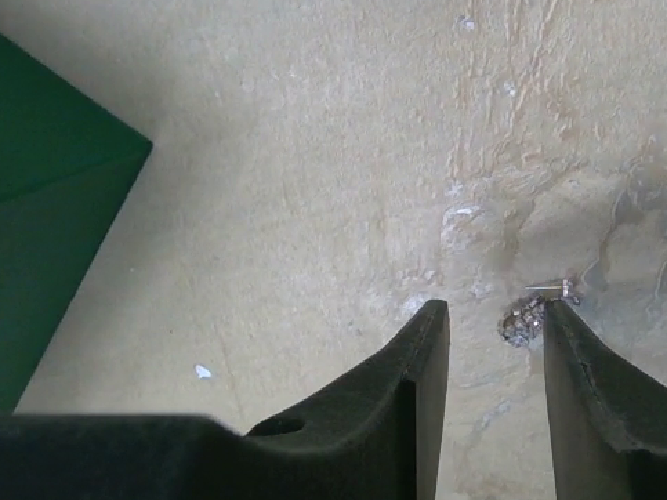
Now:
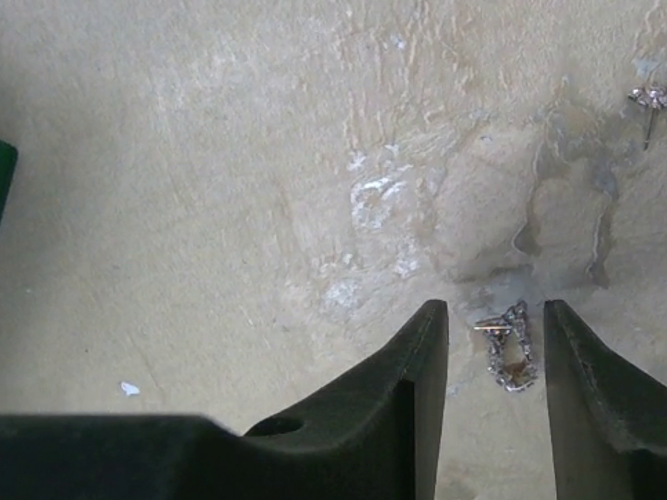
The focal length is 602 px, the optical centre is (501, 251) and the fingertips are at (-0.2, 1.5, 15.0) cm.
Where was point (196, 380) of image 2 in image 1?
[266, 371]
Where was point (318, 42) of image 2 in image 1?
[439, 81]
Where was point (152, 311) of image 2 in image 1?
[240, 301]
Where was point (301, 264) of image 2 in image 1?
[386, 275]
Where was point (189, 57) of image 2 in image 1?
[323, 81]
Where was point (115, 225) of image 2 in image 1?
[224, 220]
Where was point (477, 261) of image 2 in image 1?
[547, 290]
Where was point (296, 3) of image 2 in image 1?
[426, 46]
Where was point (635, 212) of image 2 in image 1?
out of view
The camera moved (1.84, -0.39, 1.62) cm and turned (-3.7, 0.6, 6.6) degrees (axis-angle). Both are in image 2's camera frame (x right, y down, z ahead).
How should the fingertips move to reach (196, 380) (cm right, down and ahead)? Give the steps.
Same point in image 1: (266, 371)
Lens distortion: small
With the camera's turn undone = (266, 371) rotated by (3.7, -0.6, -6.6) degrees = (275, 358)
Shift in x = 275 - 196 = 79 px
Pixels from centre = 275 - 501 = -226 px
Depth = (focal length * move right - pixels from centre * move ahead) / shift = (602 * 1.84 - (-226) * 1.62) / 79 = (1107.68 - (-366.12)) / 79 = 1473.8 / 79 = 18.7 cm
Right of the camera = (x - centre x) * depth / focal length = (196 - 501) * 18.7 / 602 = -9.5 cm
Down from the camera = (y - centre y) * depth / focal length = (380 - 251) * 18.7 / 602 = 4.0 cm
Offset = (right, down, depth) - fingertips = (-9.5, 4.0, 18.7) - (-0.2, 1.5, 15.0) = (-9.3, 2.5, 3.7) cm
Is that point where the fingertips would close? no
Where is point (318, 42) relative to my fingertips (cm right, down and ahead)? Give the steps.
Same point in image 1: (439, 81)
Lens distortion: small
With the camera's turn undone = (439, 81) rotated by (3.7, -0.6, -6.6) degrees = (409, 47)
Shift in x = 409 - 318 = 91 px
Pixels from centre = 409 - 501 = -92 px
Depth = (focal length * move right - pixels from centre * move ahead) / shift = (602 * 1.84 - (-92) * 1.62) / 91 = (1107.68 - (-149.04)) / 91 = 1256.72 / 91 = 13.8 cm
Right of the camera = (x - centre x) * depth / focal length = (318 - 501) * 13.8 / 602 = -4.2 cm
Down from the camera = (y - centre y) * depth / focal length = (42 - 251) * 13.8 / 602 = -4.8 cm
Offset = (right, down, depth) - fingertips = (-4.2, -4.8, 13.8) - (-0.2, 1.5, 15.0) = (-4.0, -6.3, -1.2) cm
Is that point where the fingertips would close? no
